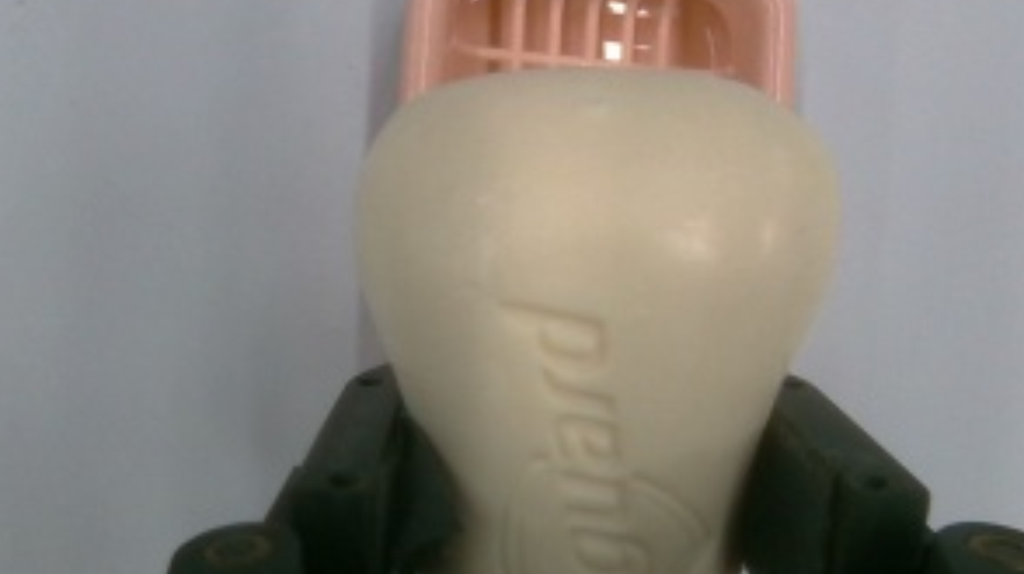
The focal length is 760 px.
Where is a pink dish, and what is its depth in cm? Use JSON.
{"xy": [597, 29], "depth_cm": 17.2}
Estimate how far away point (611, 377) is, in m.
0.08
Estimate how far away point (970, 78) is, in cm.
20.1
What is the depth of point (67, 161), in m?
0.18
